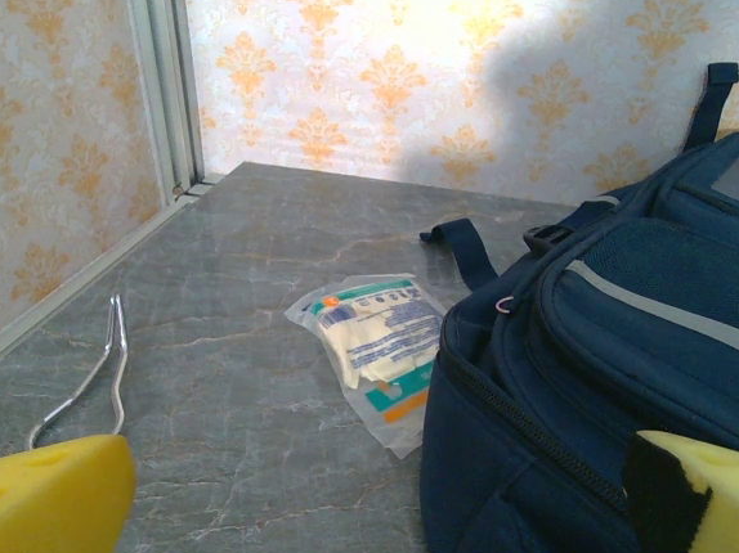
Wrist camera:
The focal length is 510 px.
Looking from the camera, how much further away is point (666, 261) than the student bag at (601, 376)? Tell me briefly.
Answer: Something like 7.2 cm.
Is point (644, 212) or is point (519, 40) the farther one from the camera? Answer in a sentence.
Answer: Point (519, 40) is farther.
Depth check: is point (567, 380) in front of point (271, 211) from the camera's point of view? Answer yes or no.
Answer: yes
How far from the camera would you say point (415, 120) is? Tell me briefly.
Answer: Around 48.0 cm.
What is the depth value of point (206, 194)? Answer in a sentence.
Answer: Point (206, 194) sits about 46.2 cm away.
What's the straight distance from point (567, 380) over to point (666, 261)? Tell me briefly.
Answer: Around 10.5 cm.
